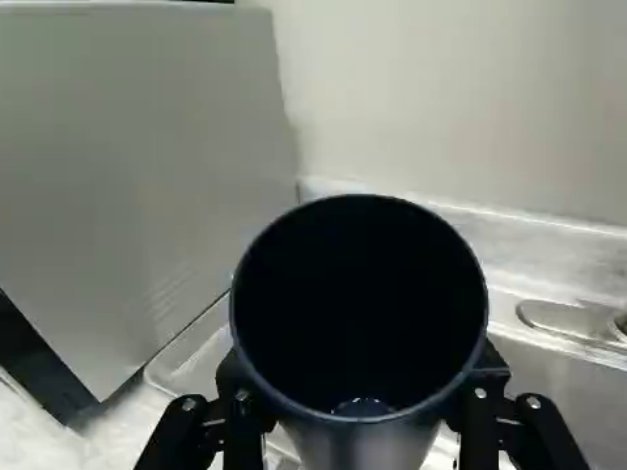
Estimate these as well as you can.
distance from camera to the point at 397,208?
5.0 inches
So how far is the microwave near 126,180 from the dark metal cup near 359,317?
8.3 inches
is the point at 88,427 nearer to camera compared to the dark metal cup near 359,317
no
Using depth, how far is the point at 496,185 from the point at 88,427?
20.2 inches
